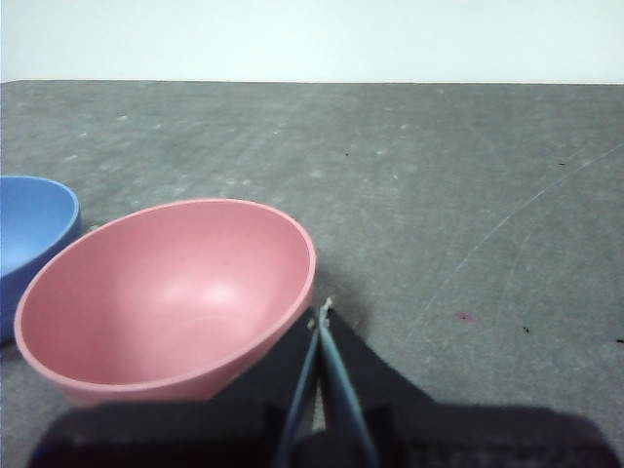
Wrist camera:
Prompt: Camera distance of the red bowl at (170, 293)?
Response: The depth is 29.5 centimetres.

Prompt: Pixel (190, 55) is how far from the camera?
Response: That's 80.8 centimetres.

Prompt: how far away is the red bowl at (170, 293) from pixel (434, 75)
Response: roughly 60.2 centimetres

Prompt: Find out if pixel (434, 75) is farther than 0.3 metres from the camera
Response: Yep.

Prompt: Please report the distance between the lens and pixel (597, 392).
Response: 23.9 centimetres or so.

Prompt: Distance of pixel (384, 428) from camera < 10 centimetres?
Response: Yep.

